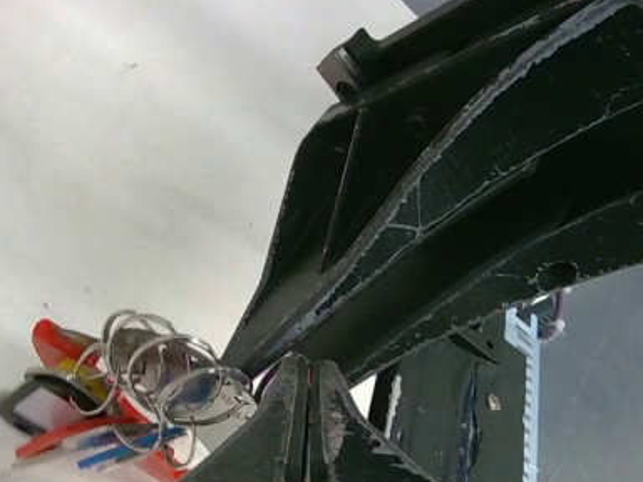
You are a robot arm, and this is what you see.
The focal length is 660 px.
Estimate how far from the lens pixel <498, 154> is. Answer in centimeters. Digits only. 13.8
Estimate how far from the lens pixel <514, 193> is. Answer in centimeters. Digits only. 15.2
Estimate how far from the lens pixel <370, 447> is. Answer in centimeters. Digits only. 9.1
